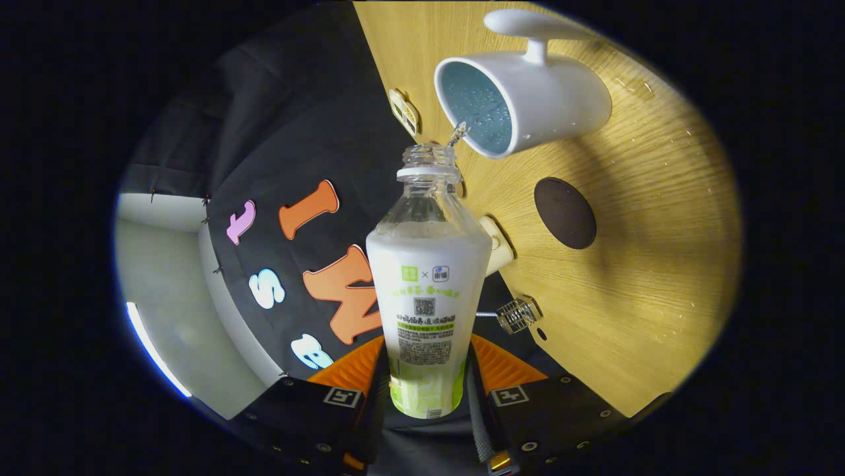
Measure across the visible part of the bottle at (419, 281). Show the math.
True span ~ 5.0 cm
Opposite edges: (375, 289), (484, 271)
Span in the image = sqrt((484 - 375)**2 + (289 - 271)**2) = 110 px
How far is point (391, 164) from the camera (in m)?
0.733
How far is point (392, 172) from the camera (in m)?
0.731
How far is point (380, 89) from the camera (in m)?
0.735
